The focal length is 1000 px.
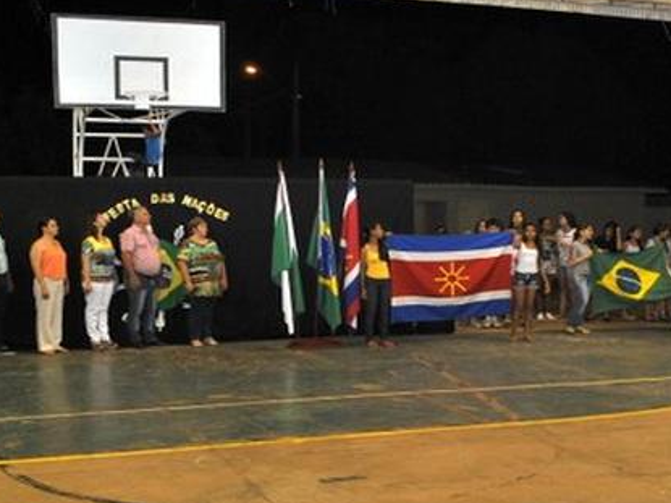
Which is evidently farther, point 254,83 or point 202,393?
point 254,83

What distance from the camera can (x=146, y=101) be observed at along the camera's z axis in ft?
47.8

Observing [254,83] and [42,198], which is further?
[254,83]

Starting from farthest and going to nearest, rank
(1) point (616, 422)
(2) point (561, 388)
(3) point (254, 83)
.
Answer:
1. (3) point (254, 83)
2. (2) point (561, 388)
3. (1) point (616, 422)

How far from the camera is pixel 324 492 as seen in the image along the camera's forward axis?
642 centimetres

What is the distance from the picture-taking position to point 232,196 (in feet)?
44.6

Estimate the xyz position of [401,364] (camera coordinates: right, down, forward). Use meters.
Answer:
(0.77, 1.32, 11.60)

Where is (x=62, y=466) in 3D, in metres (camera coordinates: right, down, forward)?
(-1.91, 1.51, 7.09)

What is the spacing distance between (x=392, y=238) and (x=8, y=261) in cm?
500

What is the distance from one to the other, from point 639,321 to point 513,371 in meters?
5.99

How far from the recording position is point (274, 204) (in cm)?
1379

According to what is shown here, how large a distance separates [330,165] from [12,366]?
21.9 meters

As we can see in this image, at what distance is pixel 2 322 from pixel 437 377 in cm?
557

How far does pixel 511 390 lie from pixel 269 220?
4965 mm

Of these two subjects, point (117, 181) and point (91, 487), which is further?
point (117, 181)

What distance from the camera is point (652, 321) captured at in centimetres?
1621

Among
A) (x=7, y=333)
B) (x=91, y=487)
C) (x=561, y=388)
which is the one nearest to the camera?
(x=91, y=487)

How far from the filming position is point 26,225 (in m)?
12.7

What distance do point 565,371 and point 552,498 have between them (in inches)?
199

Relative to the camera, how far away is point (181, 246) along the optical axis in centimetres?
1301

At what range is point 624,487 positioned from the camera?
6512 millimetres

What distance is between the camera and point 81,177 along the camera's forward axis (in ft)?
43.5

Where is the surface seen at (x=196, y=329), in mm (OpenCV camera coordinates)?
(-1812, 1014, 13121)
